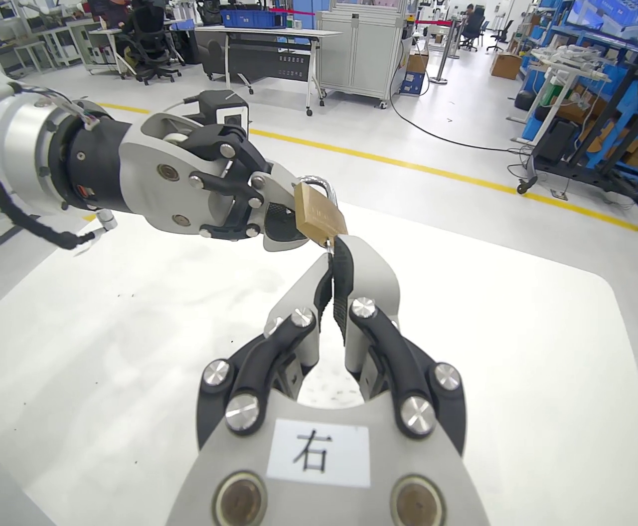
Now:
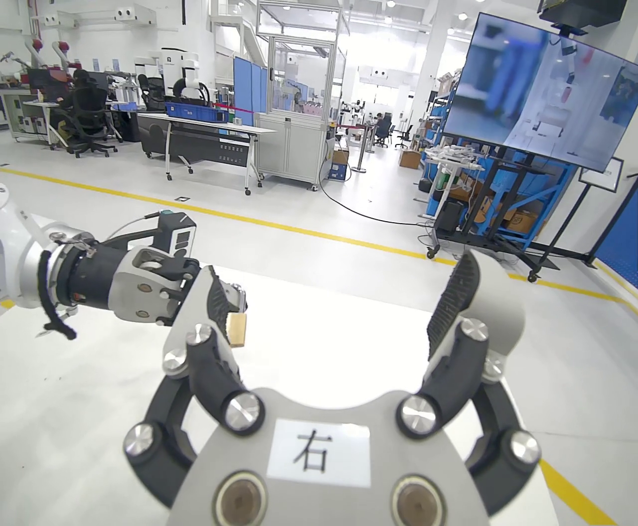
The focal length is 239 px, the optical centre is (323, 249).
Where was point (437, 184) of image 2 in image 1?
[541, 99]
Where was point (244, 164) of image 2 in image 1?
[305, 78]
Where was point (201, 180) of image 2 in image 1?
[261, 101]
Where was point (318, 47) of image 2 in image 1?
out of view
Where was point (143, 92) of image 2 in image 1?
[198, 4]
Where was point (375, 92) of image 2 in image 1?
out of view
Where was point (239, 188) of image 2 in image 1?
[301, 108]
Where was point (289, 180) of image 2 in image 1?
[355, 96]
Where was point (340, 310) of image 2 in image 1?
[427, 243]
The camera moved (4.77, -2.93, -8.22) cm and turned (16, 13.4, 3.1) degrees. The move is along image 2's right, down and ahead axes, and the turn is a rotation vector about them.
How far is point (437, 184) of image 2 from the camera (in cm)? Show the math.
Same point in image 1: (541, 99)
Lens distortion: too large to triangulate
Depth by eye ~ 364.9 cm
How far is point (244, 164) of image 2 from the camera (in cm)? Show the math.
Same point in image 1: (305, 78)
Lens distortion: small
With the camera's turn undone = (305, 78) rotated by (-16, -13.4, -3.1) degrees = (246, 161)
Disparity in y = 161 - 164 = -3 px, too small to triangulate
Depth by eye ~ 301.2 cm
